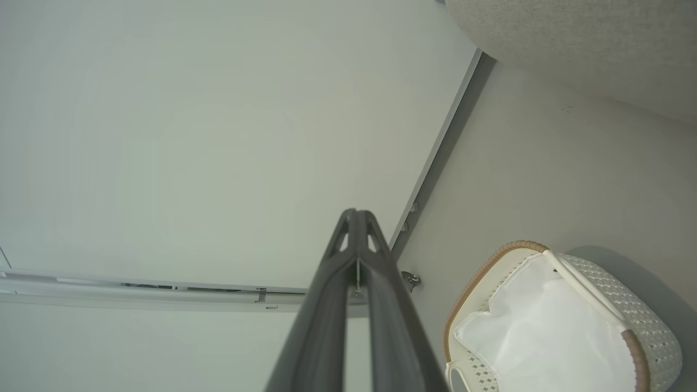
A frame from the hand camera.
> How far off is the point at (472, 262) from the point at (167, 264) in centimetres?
94.9
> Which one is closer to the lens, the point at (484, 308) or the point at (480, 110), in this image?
point at (484, 308)
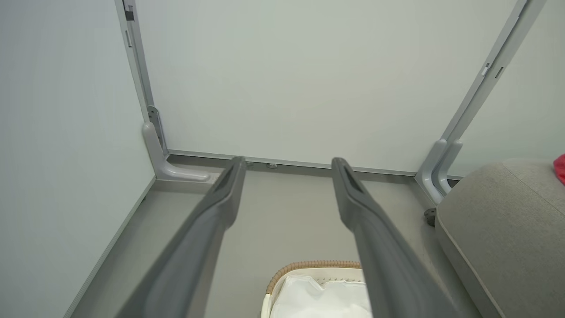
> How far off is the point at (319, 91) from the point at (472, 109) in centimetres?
53.0
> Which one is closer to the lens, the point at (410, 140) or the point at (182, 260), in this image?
point at (182, 260)
